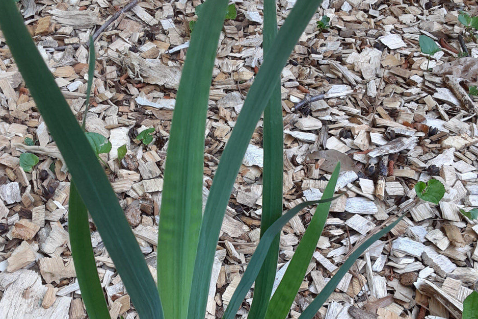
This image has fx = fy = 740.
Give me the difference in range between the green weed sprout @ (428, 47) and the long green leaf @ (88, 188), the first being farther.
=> roughly 36.7 centimeters
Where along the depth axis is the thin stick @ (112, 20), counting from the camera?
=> roughly 76.4 centimeters
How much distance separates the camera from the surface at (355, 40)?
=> roughly 75.7 centimeters
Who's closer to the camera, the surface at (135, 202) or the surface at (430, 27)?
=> the surface at (135, 202)
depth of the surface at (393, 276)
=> roughly 59.3 centimeters
